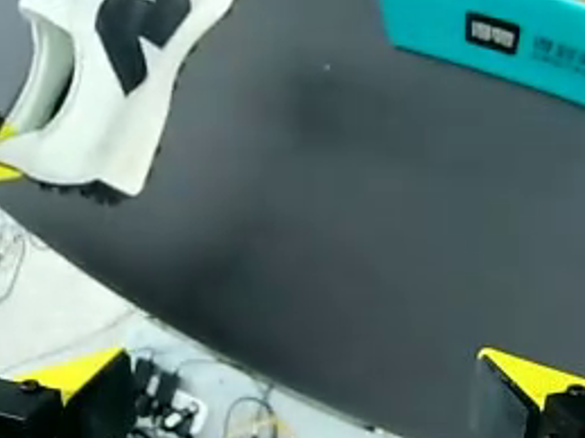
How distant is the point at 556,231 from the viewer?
17.13 inches

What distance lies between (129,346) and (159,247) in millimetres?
821

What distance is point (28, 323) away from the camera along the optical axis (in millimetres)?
1526

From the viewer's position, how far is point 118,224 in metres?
0.59

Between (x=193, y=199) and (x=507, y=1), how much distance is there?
1.330 ft

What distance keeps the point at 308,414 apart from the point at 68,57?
1.01 m

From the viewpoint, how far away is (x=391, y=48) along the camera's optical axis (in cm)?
53.8

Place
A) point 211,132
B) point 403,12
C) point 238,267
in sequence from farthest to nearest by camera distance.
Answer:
point 211,132
point 238,267
point 403,12

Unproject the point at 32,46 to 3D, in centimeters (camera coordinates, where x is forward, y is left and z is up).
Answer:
(74.8, 48.2, 31.0)

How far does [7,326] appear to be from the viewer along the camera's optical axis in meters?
1.55

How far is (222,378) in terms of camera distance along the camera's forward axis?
3.855 feet

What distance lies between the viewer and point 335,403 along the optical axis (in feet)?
1.51

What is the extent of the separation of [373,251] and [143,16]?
1.040 ft

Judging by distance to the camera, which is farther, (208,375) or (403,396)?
(208,375)

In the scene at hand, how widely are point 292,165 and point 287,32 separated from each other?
0.19 meters

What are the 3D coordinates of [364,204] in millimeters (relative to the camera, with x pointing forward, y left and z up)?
(501, -76, 15)

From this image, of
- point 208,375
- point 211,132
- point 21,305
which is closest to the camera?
point 211,132

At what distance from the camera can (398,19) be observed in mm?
479

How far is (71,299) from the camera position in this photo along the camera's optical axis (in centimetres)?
149.8

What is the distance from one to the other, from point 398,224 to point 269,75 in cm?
24.7

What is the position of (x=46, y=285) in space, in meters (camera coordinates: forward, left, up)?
(1.544, 0.879, -0.247)

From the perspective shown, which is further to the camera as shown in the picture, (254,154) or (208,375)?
(208,375)

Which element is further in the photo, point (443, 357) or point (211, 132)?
point (211, 132)
